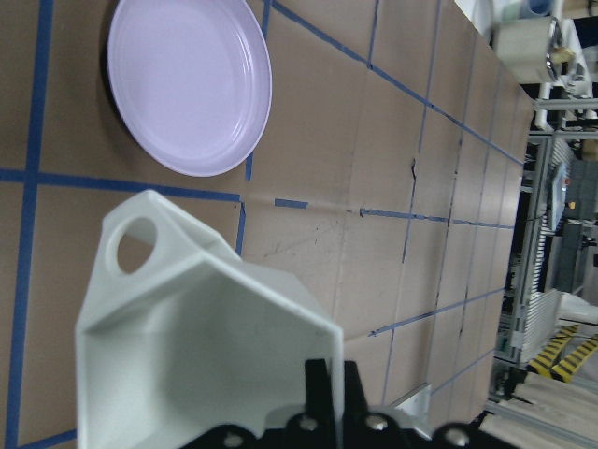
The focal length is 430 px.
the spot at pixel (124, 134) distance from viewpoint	15.9 inches
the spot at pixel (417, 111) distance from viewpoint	34.3 inches
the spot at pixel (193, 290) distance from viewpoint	7.4 inches
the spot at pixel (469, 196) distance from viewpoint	47.3 inches
